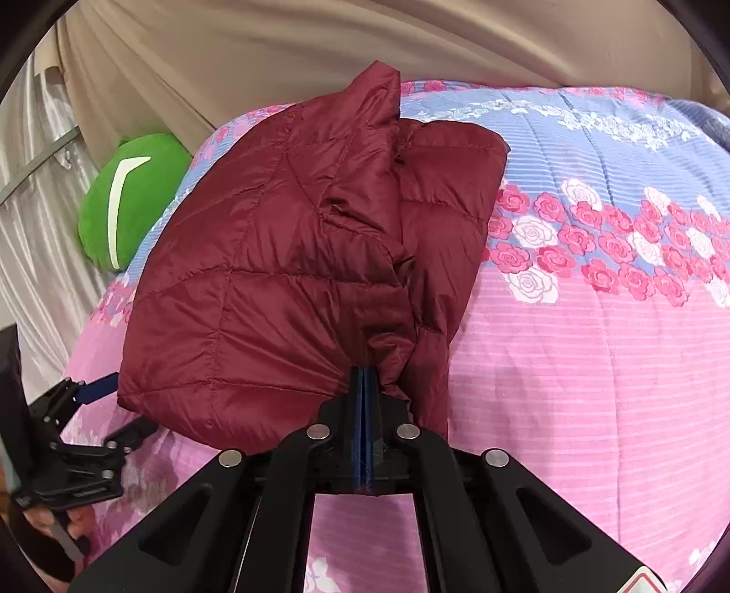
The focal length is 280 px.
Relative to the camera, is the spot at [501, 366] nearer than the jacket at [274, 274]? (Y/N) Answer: N
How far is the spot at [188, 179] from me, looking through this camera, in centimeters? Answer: 41.7 centimeters
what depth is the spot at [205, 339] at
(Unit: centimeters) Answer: 10.6 centimeters
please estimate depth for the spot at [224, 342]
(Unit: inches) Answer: 4.1 inches
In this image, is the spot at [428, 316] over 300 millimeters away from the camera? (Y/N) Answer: N
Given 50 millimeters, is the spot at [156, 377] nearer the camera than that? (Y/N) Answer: N
